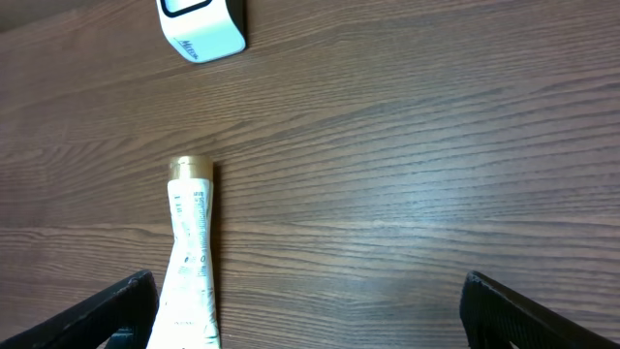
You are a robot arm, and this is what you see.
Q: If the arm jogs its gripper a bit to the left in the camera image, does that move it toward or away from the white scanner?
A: toward
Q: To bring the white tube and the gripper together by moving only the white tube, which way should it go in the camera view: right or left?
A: right
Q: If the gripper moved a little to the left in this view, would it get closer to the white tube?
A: yes
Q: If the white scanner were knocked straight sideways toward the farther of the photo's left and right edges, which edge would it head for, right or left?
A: right
